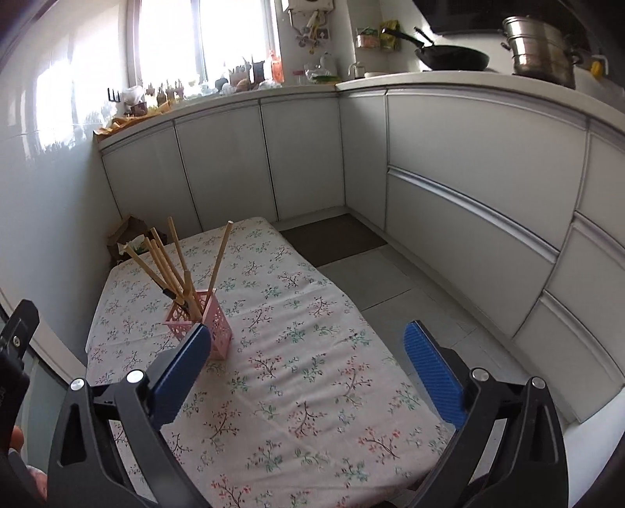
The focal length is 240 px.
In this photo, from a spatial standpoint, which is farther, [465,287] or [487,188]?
[465,287]

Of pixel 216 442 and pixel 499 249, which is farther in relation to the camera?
pixel 499 249

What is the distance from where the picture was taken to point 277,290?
18.88 inches

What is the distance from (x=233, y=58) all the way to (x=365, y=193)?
4.182 ft

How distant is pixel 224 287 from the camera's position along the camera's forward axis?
502 millimetres

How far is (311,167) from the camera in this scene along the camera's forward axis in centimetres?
112.6

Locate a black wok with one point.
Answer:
(453, 59)

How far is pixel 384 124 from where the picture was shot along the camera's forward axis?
2.514 feet

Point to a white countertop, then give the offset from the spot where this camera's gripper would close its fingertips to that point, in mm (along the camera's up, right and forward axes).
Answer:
(430, 78), offset (542, 340, 339)

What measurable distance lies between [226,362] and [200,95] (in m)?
1.562

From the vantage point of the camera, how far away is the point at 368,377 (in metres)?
0.299

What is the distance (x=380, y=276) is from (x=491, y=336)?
1.632ft

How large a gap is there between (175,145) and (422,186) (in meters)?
0.986

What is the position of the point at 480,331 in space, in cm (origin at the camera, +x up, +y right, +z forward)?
(-24.2, 57.0, 62.4)

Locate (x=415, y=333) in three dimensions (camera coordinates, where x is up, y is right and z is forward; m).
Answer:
(-0.033, 0.048, 0.098)

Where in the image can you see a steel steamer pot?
[543,51]

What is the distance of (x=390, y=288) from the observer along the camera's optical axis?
86.2 cm

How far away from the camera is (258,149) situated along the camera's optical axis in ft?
3.239

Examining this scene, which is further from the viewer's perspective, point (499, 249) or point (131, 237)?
point (131, 237)

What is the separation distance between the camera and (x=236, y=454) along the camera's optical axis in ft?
0.718
